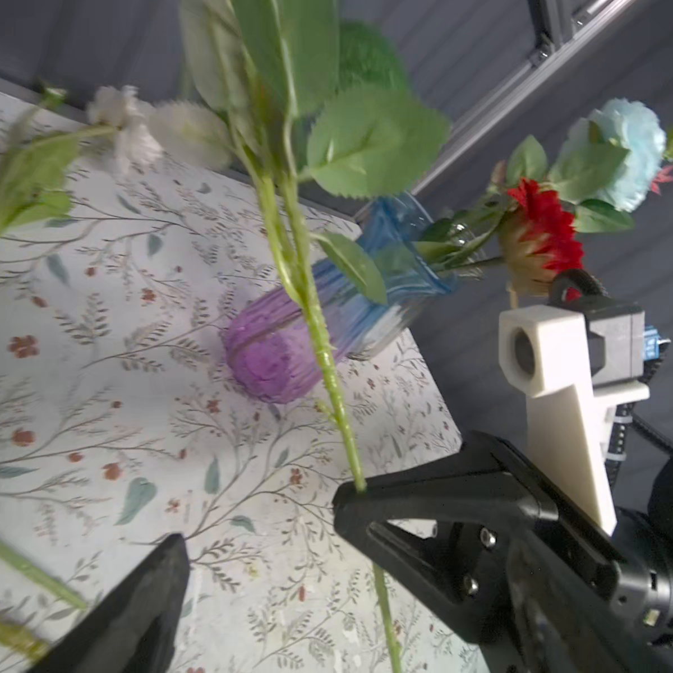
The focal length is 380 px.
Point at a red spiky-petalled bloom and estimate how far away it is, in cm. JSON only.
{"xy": [542, 250], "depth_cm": 27.6}
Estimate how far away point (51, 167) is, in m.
0.315
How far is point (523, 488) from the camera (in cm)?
16.1
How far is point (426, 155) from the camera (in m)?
0.111
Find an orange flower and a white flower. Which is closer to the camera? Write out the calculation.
Orange flower: at (22, 438), depth ≈ 23.7 cm
White flower: at (116, 108), depth ≈ 34.7 cm
Comparison: 23.7 < 34.7
Closer to the camera: orange flower
